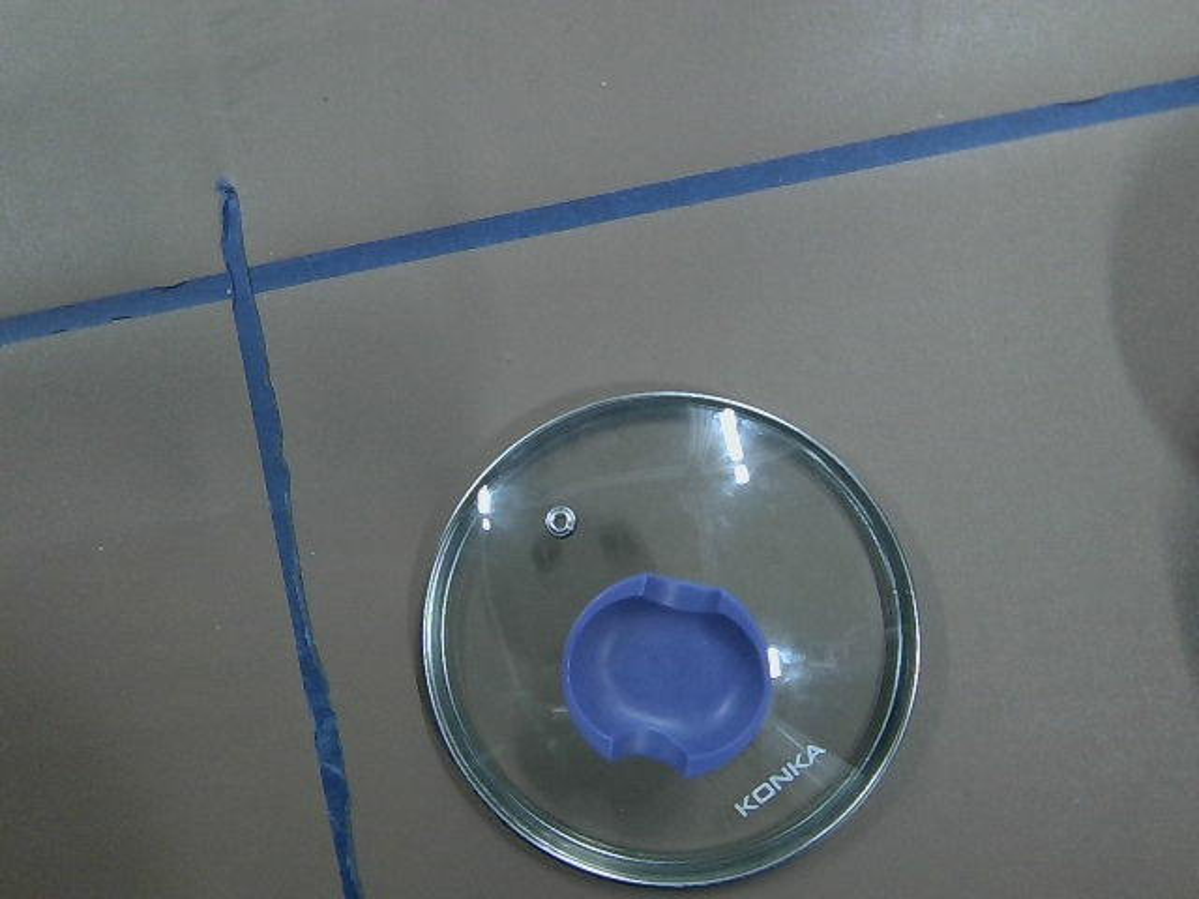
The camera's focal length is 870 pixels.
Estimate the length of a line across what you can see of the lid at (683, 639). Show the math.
Actual size ≈ 17.5 cm
Edge pixels: (424, 639), (917, 639)
Size in pixels = 917 − 424 = 493 px
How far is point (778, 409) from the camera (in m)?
0.311
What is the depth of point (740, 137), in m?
0.310
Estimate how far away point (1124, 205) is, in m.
0.303
